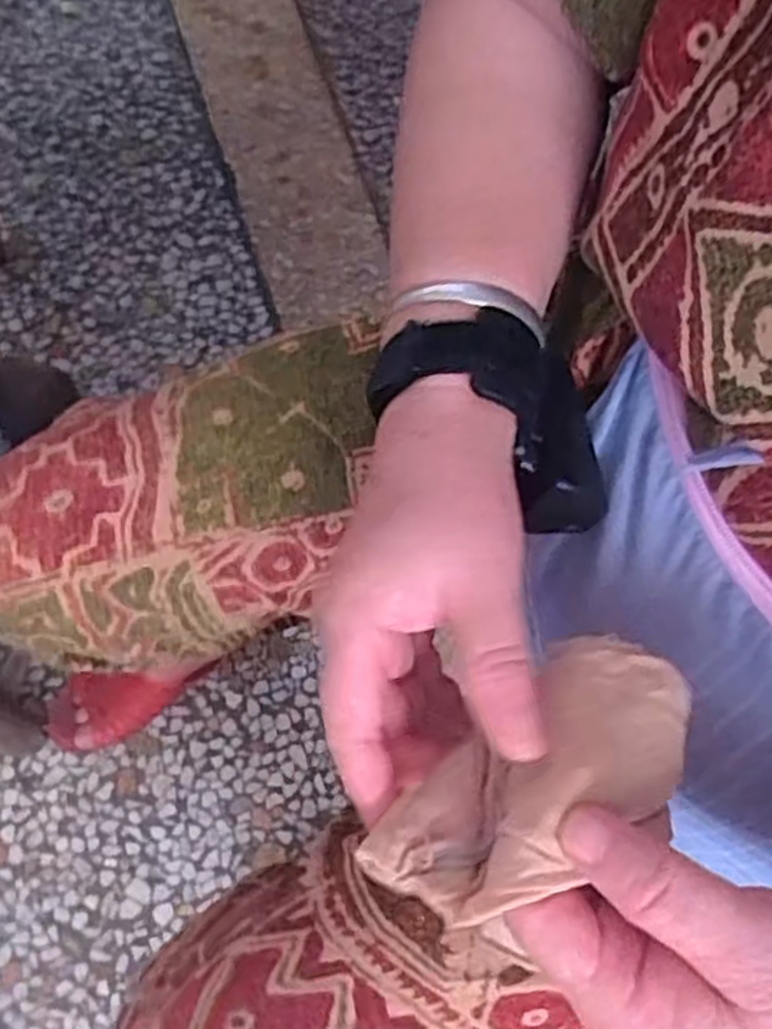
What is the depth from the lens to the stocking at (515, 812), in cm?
25.3
